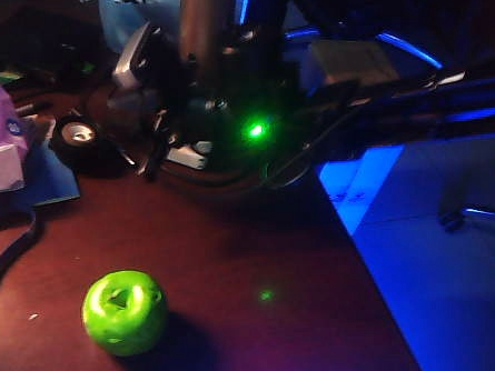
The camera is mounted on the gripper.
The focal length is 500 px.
If arms enter from the left and right edges of the photo and the nearer arm always does the grasp, should the left arm take the green apple? Yes
If this photo were mirrored left to right, would the green apple end up on the left half? No
